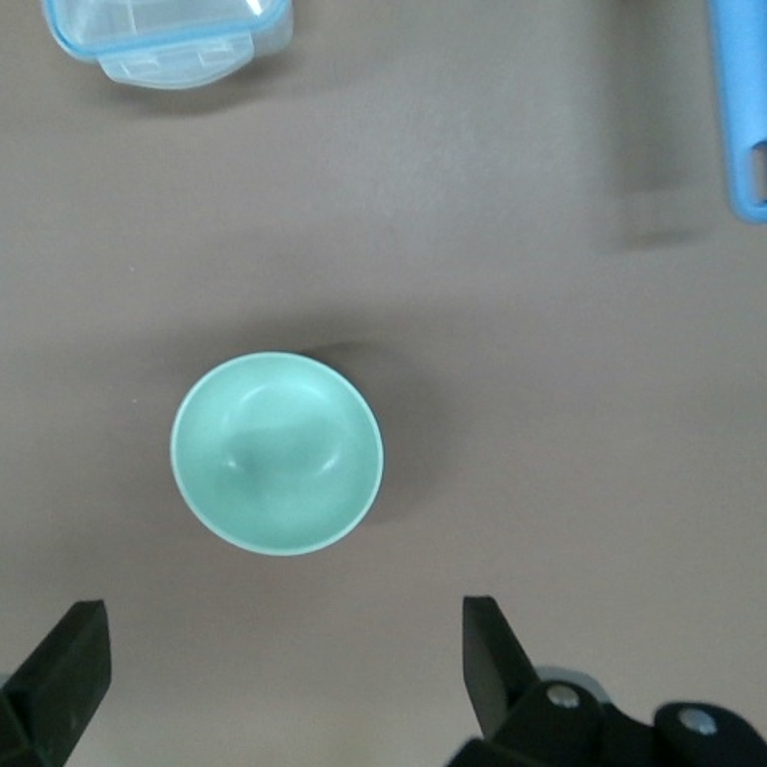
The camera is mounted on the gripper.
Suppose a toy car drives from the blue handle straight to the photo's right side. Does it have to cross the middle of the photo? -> No.
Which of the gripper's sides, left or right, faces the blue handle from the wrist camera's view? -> Right.
